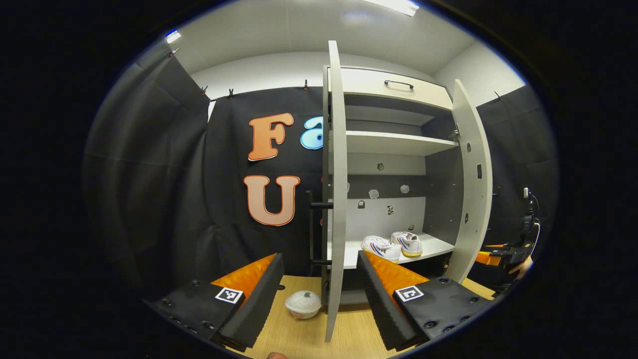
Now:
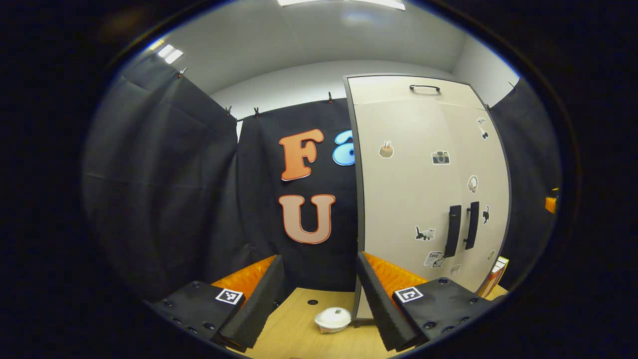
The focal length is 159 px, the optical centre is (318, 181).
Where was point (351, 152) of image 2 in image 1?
[318, 137]
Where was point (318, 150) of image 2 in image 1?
[286, 133]
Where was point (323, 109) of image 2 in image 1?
[297, 95]
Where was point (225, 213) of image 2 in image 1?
[190, 193]
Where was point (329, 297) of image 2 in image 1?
[295, 281]
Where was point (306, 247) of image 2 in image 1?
[269, 229]
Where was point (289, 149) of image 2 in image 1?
[258, 130]
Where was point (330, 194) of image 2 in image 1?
[295, 176]
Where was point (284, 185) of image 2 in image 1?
[250, 165]
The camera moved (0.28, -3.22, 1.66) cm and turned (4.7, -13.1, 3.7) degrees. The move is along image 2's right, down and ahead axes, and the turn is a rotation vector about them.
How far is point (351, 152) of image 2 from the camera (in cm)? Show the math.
Match in image 1: (318, 137)
Lens distortion: too large to triangulate
Estimated depth ≈ 83.9 cm
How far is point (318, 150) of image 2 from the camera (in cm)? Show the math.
Match in image 1: (286, 133)
Lens distortion: too large to triangulate
Estimated depth ≈ 88.8 cm
